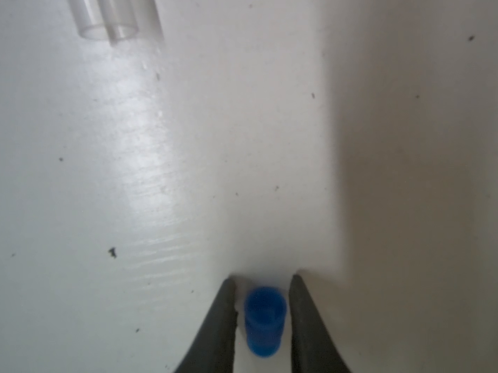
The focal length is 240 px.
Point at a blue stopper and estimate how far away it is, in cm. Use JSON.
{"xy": [264, 301], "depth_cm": 9.5}
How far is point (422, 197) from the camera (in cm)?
9.5
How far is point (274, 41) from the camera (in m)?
0.08
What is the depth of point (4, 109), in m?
0.07
